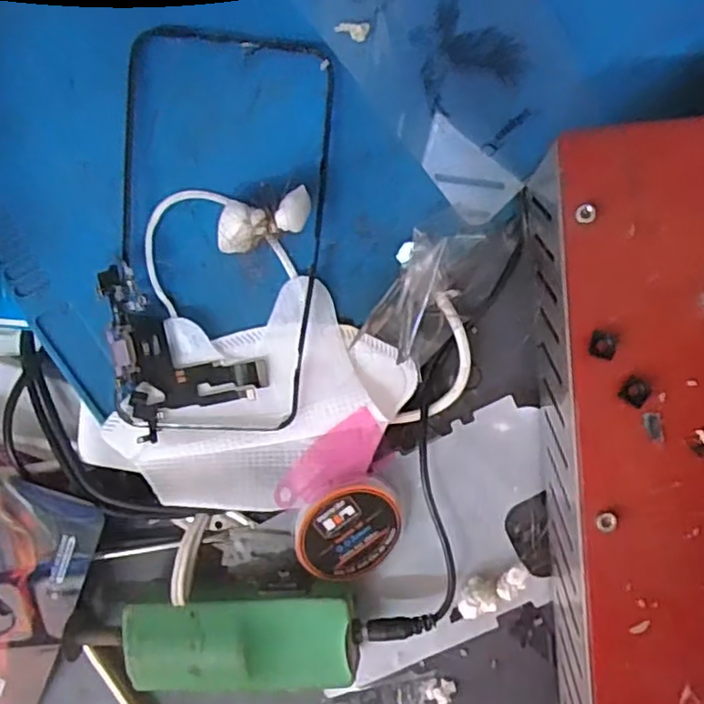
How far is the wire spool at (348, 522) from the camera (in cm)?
28.9
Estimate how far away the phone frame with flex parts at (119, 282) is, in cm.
25.4
